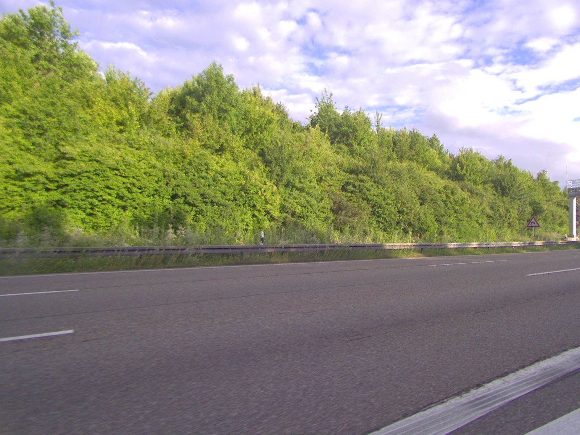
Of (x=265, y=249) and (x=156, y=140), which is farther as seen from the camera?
(x=156, y=140)

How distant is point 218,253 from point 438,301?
32.9ft

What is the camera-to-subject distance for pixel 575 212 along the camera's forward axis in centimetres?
5513

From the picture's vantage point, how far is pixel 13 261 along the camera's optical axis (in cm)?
1133

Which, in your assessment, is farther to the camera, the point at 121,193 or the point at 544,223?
the point at 544,223

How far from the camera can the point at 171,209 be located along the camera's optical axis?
62.7 ft

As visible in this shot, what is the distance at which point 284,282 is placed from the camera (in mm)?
8695

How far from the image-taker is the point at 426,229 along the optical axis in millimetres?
27665

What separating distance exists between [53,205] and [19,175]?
73.0 inches

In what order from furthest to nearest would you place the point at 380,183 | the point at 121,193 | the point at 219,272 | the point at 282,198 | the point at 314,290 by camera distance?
the point at 380,183, the point at 282,198, the point at 121,193, the point at 219,272, the point at 314,290

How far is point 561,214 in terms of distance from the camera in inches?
1970

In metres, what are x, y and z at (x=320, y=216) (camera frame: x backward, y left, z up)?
(-24.01, -2.07, 0.08)

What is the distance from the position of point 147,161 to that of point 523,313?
18.9m

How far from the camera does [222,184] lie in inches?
836

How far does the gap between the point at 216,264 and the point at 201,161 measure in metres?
10.00

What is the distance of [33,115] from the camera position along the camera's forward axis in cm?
1914

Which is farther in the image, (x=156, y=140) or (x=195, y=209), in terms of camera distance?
(x=156, y=140)

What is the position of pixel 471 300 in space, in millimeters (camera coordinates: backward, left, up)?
(-6658, -3474, -1520)

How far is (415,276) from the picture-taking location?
9.62 metres

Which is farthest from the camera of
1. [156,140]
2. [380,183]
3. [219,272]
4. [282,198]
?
[380,183]

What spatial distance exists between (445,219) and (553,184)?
62.9 m

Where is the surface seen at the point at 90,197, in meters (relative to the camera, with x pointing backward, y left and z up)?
(-17.35, 9.39, 0.90)

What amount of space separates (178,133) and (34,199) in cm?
1049
